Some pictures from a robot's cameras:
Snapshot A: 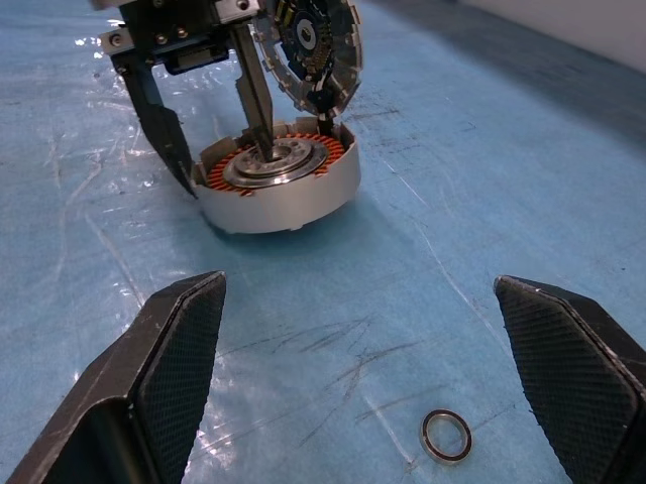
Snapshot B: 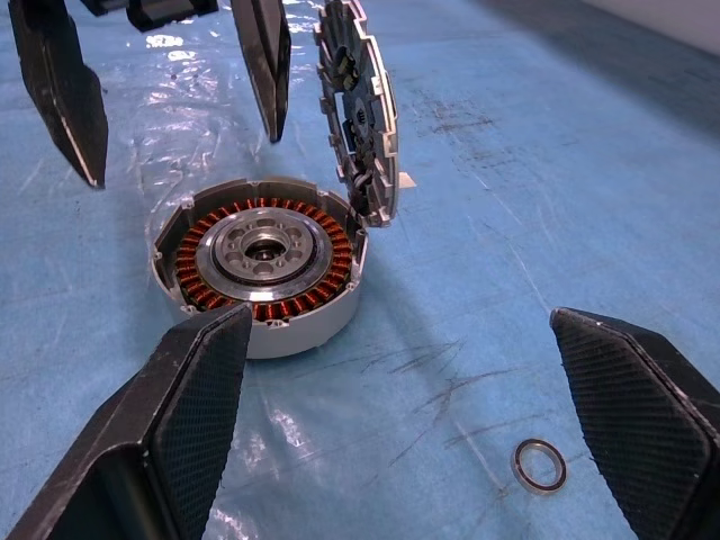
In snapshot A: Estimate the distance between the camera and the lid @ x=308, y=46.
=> 20.3cm.
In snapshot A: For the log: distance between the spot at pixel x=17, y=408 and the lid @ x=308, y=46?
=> 20.7cm.
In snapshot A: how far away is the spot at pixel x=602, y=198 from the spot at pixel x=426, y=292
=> 18.1cm.
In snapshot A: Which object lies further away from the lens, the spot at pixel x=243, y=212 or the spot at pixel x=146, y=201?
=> The spot at pixel x=146, y=201.
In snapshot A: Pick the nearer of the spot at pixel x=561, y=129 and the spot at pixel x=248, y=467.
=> The spot at pixel x=248, y=467.
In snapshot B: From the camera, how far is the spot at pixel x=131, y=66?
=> 38.9cm.
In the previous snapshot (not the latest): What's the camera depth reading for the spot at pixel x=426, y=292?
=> 21.1cm.
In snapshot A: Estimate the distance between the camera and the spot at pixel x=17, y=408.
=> 15.7cm.
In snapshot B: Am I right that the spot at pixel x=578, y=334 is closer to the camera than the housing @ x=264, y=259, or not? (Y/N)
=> Y.
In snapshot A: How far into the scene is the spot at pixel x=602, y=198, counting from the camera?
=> 29.1cm.
